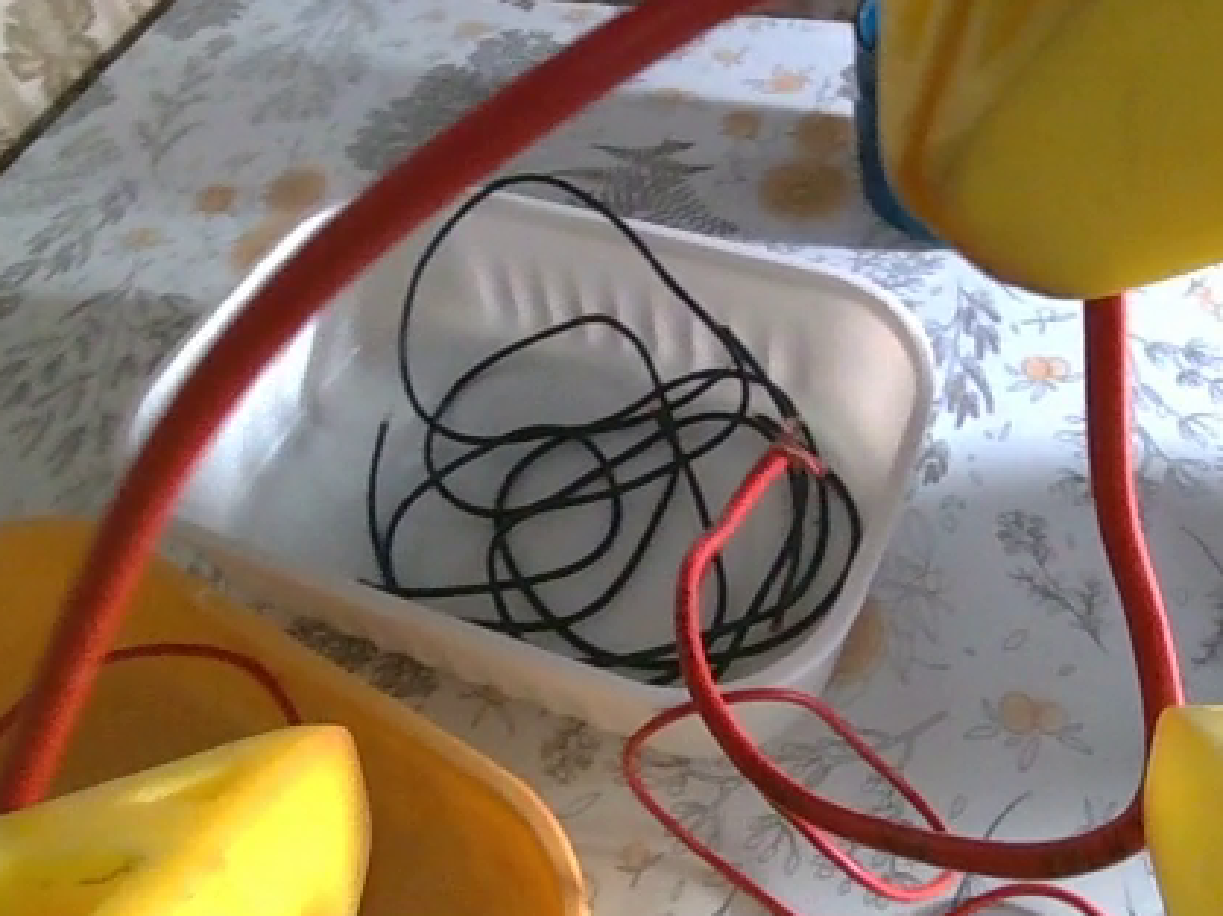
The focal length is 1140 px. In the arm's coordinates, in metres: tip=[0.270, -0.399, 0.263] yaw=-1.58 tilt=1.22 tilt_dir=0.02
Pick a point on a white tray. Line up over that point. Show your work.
White tray: at (885, 373)
Spot straight below the gripper: below the image
Offset right in the image ≈ 0.030 m
Offset up in the image ≈ 0.217 m
Image right, in the arm's axes = (cos(yaw), sin(yaw)) = (cos(-1.58), sin(-1.58)) = (-0.009, -1.000)
Image up, in the arm's axes = (-sin(yaw), cos(yaw)) = (1.000, -0.009)
Move = offset right × image right + offset up × image up = 0.030 × (-0.009, -1.000) + 0.217 × (1.000, -0.009) = (0.217, -0.032) m
Goal = tip + move = (0.270, -0.399) + (0.217, -0.032) = (0.487, -0.431) m
Distance to move = √(0.217² + (-0.032)²) = 0.219 m
Already lined up (within 0.02 m)? 0.219 ≥ 0.02, so no
